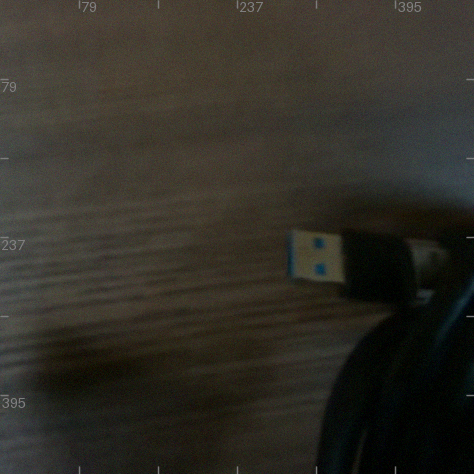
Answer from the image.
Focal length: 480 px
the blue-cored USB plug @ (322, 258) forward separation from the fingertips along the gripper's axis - 3 centimetres.
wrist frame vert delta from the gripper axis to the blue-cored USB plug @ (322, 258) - Up 1 centimetre.
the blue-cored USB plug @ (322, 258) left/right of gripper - Right.
